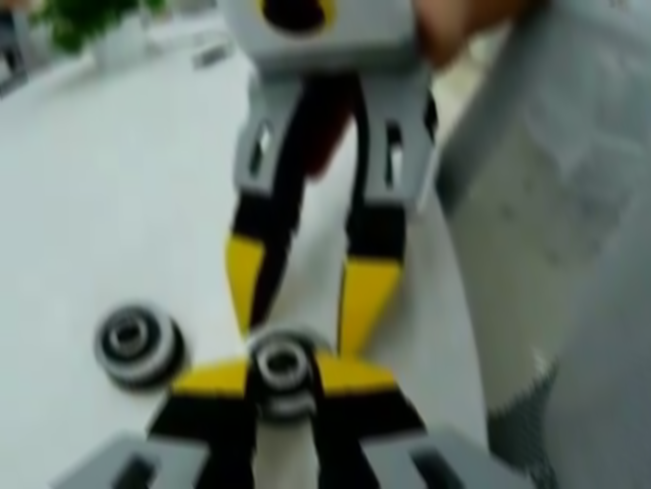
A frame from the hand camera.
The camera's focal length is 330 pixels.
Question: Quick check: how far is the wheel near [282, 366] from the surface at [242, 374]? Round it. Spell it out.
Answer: three centimetres

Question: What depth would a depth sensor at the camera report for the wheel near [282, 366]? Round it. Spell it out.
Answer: thirteen centimetres

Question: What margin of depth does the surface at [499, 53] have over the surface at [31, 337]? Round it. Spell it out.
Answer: eight centimetres

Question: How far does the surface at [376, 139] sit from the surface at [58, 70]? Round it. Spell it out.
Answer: one hundred eighteen centimetres

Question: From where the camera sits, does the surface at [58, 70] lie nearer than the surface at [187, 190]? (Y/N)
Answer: N

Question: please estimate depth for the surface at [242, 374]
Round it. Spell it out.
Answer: ten centimetres

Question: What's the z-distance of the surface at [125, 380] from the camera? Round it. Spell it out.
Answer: twelve centimetres

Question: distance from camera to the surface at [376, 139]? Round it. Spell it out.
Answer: thirteen centimetres

